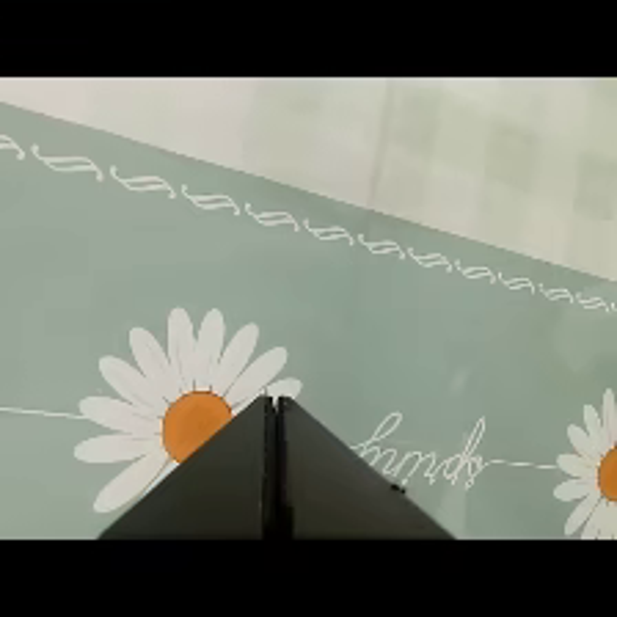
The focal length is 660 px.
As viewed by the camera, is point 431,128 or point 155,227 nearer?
point 155,227

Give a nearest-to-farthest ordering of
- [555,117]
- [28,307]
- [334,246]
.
[28,307], [334,246], [555,117]

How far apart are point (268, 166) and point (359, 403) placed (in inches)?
5.52

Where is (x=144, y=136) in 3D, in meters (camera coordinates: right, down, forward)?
(-0.069, -0.088, 0.318)

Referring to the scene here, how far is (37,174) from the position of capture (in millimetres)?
298

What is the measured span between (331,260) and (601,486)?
265 millimetres

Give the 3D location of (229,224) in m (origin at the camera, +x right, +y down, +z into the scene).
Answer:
(-0.029, -0.048, 0.338)

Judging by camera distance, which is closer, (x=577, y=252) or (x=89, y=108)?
(x=89, y=108)

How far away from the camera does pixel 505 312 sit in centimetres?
41.9

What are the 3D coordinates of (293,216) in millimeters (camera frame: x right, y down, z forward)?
(3, -55, 353)

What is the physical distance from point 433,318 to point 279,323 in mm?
101

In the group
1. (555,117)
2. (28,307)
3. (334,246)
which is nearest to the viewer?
(28,307)

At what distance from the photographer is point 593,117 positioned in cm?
44.8

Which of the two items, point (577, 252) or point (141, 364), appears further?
point (577, 252)

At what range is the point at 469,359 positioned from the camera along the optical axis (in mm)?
408

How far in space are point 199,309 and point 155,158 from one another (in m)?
0.077

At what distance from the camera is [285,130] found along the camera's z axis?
350mm

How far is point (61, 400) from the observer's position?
0.305 metres

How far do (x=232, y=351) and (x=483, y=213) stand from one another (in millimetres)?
184

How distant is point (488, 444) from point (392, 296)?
0.119 metres

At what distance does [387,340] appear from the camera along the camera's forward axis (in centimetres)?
38.1

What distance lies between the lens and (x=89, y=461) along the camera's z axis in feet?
1.020

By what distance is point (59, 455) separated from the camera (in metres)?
0.305
